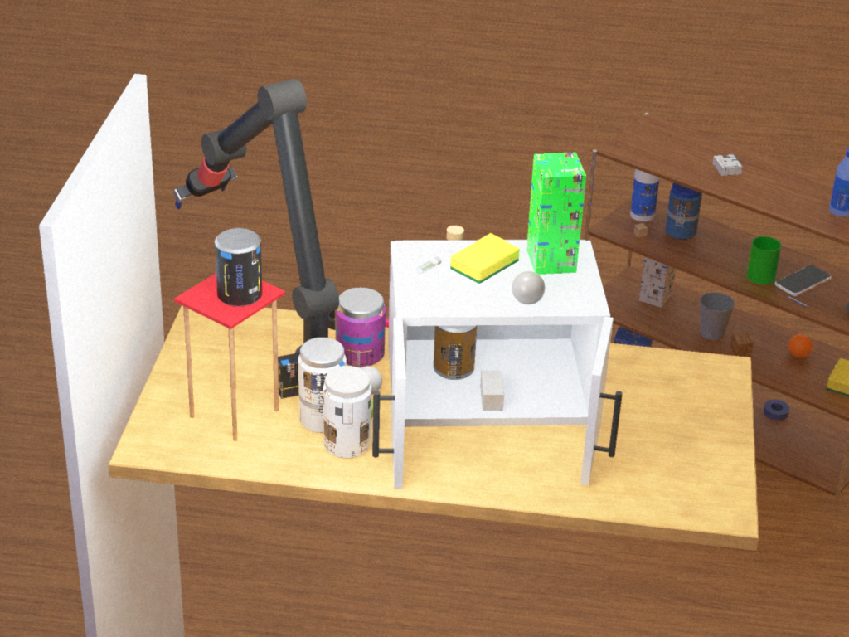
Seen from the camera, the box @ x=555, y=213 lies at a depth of 2.81 meters.
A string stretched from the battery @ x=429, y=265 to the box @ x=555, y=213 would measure 0.24 meters.
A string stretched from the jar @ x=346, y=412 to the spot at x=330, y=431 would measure 0.06 meters.
